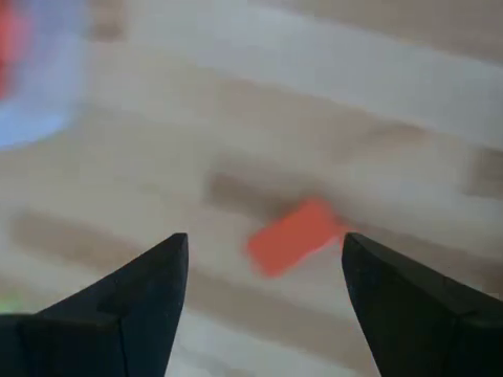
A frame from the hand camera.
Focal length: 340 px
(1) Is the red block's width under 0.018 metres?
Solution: No.
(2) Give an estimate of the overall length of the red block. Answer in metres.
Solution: About 0.063 metres.
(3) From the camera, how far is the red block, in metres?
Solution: About 0.220 metres.
